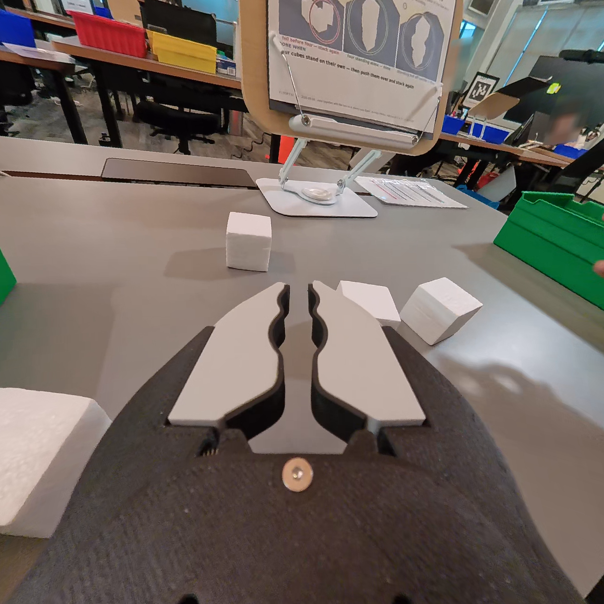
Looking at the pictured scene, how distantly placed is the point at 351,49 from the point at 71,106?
1855mm

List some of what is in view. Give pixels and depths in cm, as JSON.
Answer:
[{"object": "grey table", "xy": [98, 248], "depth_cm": 28.2}, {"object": "laminated sheet", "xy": [408, 196], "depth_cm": 66.6}]

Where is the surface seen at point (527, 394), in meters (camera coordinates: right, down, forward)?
(0.222, 0.091, 0.250)

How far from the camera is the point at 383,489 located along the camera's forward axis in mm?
48

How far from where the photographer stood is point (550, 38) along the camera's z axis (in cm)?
492.0

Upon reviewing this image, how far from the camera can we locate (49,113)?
9.108 feet

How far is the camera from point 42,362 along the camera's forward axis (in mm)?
183

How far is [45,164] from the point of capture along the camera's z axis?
401 millimetres

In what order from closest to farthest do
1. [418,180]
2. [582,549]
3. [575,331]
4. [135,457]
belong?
[135,457] → [582,549] → [575,331] → [418,180]

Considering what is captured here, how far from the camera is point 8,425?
0.368ft

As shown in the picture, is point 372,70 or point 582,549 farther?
point 372,70

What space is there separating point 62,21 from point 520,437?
445.5 cm

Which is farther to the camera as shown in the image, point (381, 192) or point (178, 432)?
point (381, 192)

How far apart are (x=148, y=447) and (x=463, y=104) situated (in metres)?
4.188

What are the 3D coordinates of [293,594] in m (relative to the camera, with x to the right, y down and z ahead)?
(-0.001, 0.043, 0.037)

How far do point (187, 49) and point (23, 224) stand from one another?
5.106 feet

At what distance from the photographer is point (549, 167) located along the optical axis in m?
2.846

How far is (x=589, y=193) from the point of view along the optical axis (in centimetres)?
342.4
